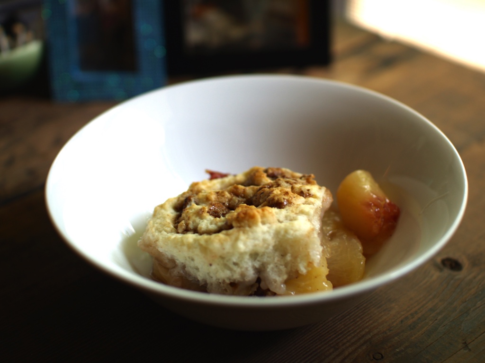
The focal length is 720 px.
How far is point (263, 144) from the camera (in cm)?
34.7
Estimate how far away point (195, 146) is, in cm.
34.3
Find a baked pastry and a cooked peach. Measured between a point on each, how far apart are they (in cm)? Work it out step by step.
Baked pastry: at (240, 233), depth: about 25.6 cm
Cooked peach: at (366, 210), depth: about 29.4 cm
Gap across the image: about 5.2 cm
Depth gap = 29.4 - 25.6 = 3.8 cm
Straight-line distance = sqrt(gap across the image^2 + depth gap^2) = sqrt(5.2^2 + 3.8^2) = 6.4 cm
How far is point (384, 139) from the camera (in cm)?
32.2
